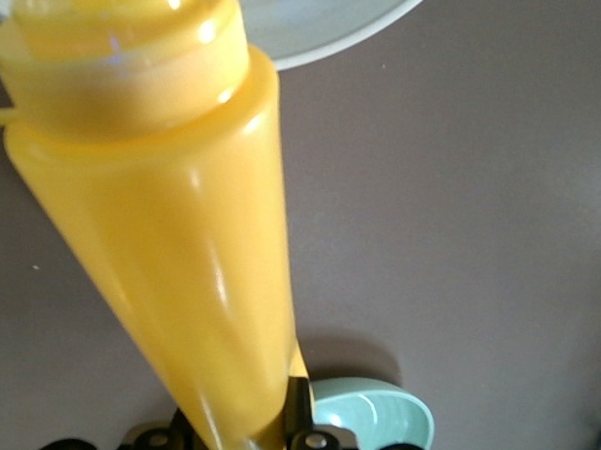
Query: is the spot at pixel x=486, y=212 more distant from the lens than the bottle at x=169, y=253
Result: Yes
Query: is the spot at pixel x=334, y=148 more distant from the lens than the spot at pixel x=471, y=149
Result: No
Query: is the spot at pixel x=525, y=265 more distant from the lens than the spot at pixel x=453, y=71
Result: Yes
Query: is the spot at pixel x=332, y=166 more distant from the lens than the spot at pixel x=513, y=231
Result: No
